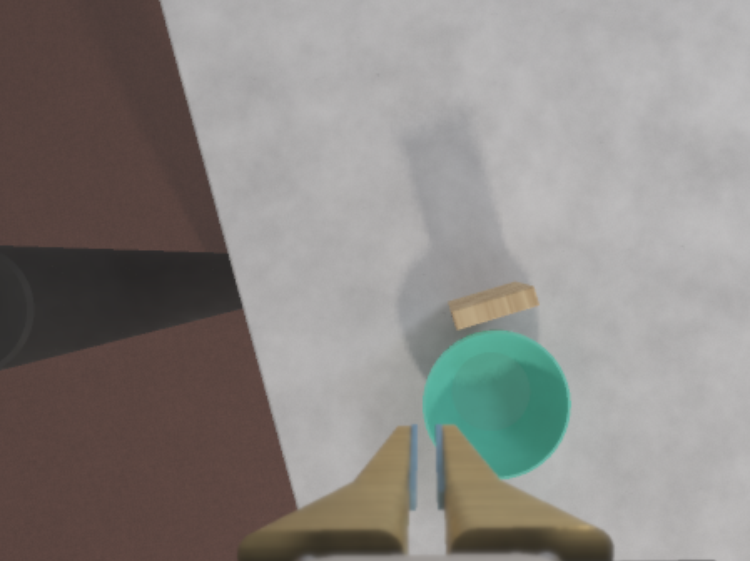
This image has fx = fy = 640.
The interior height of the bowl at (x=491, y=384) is 4.1 cm.
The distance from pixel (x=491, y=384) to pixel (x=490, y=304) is 10.4 cm.
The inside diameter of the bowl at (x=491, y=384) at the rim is 9.1 cm.
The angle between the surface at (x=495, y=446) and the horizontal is 57 deg.
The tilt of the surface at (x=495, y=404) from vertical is 90 deg.
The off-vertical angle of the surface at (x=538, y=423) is 31 deg.
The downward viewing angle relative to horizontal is 84 deg.
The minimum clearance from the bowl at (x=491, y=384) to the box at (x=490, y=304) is 1.0 cm.
